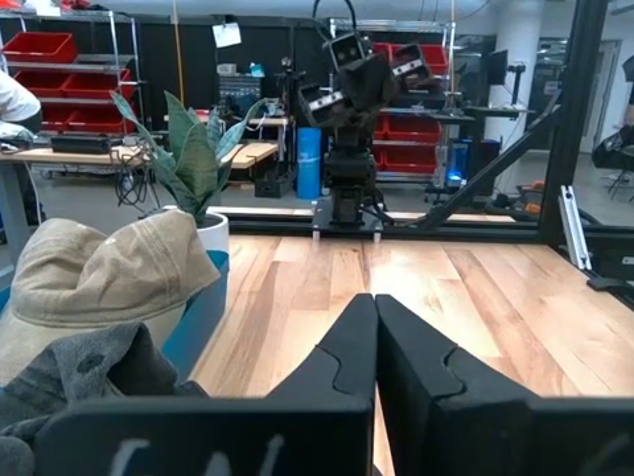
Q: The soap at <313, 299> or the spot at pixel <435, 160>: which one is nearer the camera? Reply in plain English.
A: I can't see the soap here.
Q: From this vantage point, how far off is the spot at pixel <106, 339>? Reply in plain English.
A: It's 0.18 meters away.
Q: I'd like to know the distance between the spot at pixel <177, 175> and the tan hat at <108, 270>. Reply in plain English.
A: Somewhere around 0.22 meters.
Q: Next, the distance between the spot at pixel <410, 274> and the spot at pixel <260, 146>. Reply in plain English.
A: Roughly 2.21 meters.
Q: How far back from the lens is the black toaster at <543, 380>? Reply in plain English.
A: I can't tell, because I don't see any black toaster.
